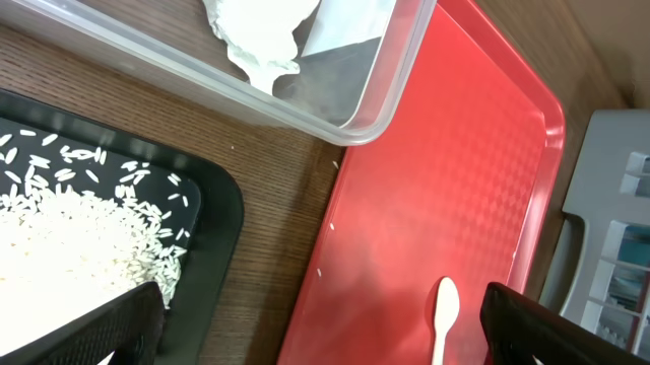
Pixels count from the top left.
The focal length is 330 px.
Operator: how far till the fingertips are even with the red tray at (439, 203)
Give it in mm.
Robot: 186
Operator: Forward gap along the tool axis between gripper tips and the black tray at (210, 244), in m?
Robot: 0.069
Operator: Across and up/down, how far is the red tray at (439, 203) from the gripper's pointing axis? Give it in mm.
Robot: right 102, down 74
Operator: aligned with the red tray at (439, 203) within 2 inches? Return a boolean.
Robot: False
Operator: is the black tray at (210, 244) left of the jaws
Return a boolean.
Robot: True
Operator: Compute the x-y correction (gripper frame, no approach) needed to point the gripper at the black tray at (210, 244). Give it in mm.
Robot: left 59, down 32
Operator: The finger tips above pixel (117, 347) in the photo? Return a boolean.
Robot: True
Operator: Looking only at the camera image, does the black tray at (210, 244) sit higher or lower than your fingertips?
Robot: Higher
